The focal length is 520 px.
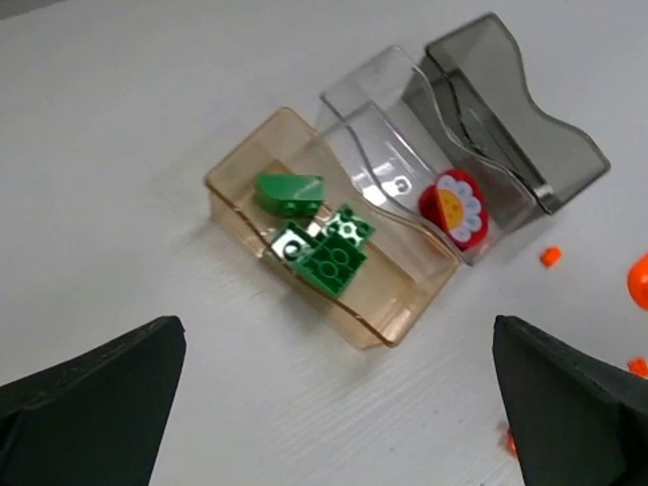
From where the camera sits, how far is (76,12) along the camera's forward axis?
422 millimetres

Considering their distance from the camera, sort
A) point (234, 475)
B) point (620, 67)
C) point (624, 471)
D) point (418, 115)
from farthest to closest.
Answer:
point (620, 67) > point (418, 115) > point (234, 475) > point (624, 471)

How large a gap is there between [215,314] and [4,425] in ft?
0.963

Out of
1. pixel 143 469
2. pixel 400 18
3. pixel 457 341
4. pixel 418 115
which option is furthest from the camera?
pixel 400 18

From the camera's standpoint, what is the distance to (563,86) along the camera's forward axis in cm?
50.5

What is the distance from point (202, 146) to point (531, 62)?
326mm

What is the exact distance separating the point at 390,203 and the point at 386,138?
0.195 feet

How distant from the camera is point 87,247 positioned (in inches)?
14.45

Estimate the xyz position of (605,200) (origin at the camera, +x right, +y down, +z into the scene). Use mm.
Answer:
(263, -39, 473)

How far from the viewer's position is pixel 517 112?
45.2cm

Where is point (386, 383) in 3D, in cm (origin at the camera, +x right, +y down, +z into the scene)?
(4.6, 10.4, 37.9)

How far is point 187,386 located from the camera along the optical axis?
1.153 ft

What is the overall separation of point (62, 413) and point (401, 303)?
326 millimetres

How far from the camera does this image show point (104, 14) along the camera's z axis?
426 millimetres

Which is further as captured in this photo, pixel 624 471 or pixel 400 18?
pixel 400 18

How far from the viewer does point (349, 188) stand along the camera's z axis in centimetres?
38.0

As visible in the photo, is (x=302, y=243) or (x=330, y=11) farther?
(x=330, y=11)

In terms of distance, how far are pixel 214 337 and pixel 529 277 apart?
0.261m

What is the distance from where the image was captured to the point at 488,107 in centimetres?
47.5

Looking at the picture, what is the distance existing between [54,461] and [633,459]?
0.093 metres

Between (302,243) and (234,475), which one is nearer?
(234,475)

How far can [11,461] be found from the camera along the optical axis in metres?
0.079

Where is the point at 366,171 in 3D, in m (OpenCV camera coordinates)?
(0.035, -0.058, 0.430)
